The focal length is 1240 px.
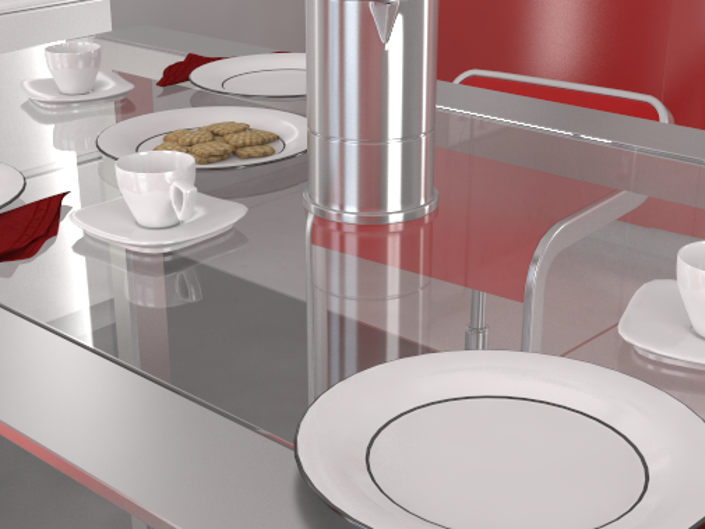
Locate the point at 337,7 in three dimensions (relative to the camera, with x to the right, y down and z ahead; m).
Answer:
(-0.01, -0.19, 0.93)

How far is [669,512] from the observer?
58 cm

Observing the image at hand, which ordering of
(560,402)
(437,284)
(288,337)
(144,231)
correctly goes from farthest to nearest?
1. (144,231)
2. (437,284)
3. (288,337)
4. (560,402)

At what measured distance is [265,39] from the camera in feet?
13.0

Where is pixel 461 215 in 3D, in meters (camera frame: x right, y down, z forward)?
(0.09, -0.04, 1.00)

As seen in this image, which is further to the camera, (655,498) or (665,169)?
(665,169)

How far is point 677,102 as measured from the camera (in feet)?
11.3

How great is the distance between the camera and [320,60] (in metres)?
0.96

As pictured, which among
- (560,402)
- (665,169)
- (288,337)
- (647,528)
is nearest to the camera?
(647,528)

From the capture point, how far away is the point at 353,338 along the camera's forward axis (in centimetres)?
78

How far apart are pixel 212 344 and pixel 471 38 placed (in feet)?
10.5

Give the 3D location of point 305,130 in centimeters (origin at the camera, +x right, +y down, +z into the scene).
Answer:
(-5, -13, 119)

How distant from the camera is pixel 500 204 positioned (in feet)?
3.37

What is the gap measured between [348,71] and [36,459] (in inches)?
72.6

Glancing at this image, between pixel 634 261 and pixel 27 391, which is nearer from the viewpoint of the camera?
pixel 27 391

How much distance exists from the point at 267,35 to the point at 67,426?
3.38 m

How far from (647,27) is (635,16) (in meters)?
0.05

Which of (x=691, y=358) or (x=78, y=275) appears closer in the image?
(x=691, y=358)

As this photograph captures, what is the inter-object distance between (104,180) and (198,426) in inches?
18.3

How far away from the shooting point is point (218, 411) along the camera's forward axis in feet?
2.28

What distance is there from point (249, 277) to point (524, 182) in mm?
309

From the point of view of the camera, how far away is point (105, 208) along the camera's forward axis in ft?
3.23

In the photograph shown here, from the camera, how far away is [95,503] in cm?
242
